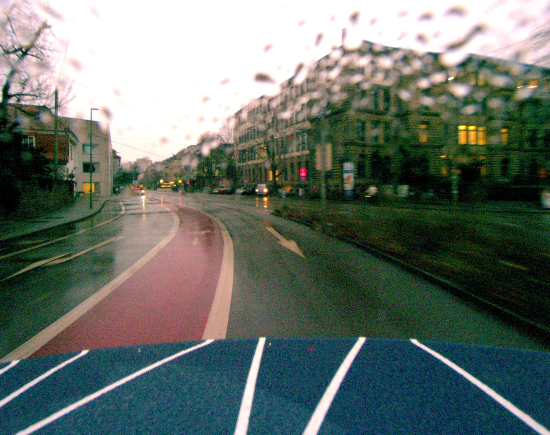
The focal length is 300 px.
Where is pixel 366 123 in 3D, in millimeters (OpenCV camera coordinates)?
(12064, -12401, 38517)

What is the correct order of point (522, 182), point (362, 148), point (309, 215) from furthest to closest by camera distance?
point (522, 182) → point (362, 148) → point (309, 215)

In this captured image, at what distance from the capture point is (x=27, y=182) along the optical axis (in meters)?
15.8

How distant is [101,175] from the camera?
52.1 meters

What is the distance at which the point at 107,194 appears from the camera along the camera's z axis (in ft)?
174

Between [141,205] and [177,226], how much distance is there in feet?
54.2

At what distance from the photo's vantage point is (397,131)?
4082 centimetres

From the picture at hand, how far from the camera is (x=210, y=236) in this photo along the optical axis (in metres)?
10.3

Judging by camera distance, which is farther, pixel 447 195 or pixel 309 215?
pixel 447 195

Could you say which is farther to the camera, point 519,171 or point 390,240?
point 519,171

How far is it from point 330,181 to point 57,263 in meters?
36.7

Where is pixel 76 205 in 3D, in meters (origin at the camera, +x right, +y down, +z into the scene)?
(-18.84, -1.14, 27.21)

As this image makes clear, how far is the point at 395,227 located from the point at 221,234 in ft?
19.1

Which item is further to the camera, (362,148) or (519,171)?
(519,171)

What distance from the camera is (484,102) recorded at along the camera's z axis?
4368 cm

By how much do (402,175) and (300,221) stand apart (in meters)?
27.3

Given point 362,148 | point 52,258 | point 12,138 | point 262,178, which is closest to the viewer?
point 52,258

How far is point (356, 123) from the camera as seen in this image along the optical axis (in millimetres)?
37335

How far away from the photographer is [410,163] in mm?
34451

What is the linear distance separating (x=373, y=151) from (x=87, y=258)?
123 feet

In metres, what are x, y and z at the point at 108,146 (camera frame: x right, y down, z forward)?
(-30.74, -13.02, 52.10)

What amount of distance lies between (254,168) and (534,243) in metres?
60.5

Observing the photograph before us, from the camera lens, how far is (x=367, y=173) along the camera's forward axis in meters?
39.2
